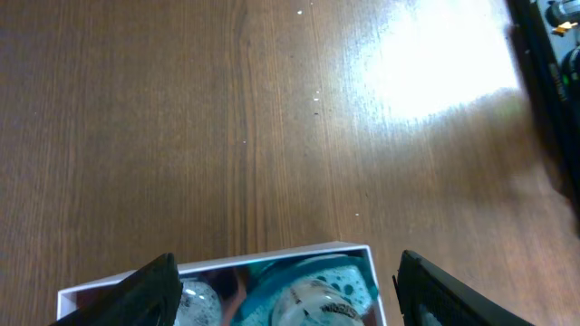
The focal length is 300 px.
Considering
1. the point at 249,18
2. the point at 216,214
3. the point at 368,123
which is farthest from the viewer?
the point at 249,18

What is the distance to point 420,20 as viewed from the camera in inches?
13.37

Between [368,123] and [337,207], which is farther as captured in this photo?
[368,123]

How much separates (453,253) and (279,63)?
10.20 inches

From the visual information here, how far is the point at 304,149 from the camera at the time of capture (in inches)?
11.66

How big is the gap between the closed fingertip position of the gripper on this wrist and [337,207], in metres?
0.195

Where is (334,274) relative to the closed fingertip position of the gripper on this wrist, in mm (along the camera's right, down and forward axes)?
(28, 34, 83)

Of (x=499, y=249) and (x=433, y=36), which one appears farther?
(x=433, y=36)

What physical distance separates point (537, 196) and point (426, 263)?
30.5 centimetres

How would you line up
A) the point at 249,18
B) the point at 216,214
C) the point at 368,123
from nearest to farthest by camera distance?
the point at 216,214
the point at 368,123
the point at 249,18

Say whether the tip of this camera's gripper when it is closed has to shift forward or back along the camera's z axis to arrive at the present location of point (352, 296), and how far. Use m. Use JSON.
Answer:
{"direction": "forward", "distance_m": 0.083}

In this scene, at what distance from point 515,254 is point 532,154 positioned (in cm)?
10.8

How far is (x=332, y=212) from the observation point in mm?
284

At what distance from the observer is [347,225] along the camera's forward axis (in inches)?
11.08

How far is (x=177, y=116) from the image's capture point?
29.7cm

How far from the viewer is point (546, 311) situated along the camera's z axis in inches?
10.77

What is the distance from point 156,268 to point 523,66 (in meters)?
0.419

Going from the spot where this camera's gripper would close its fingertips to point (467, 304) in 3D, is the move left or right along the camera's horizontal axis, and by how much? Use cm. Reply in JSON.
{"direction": "right", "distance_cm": 3.8}

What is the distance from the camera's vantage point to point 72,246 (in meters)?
0.264

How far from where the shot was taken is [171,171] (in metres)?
0.284

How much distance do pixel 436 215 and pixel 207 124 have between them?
24.5cm

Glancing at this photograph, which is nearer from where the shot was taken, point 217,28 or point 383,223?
point 383,223

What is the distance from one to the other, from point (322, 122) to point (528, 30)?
0.879 ft

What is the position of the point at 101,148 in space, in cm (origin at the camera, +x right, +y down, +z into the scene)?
(-18.5, -1.4, 28.5)

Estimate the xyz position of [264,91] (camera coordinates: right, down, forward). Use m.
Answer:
(-0.028, -0.076, 0.308)

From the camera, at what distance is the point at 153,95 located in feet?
0.986

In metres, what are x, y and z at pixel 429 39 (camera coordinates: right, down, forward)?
(0.158, -0.142, 0.334)
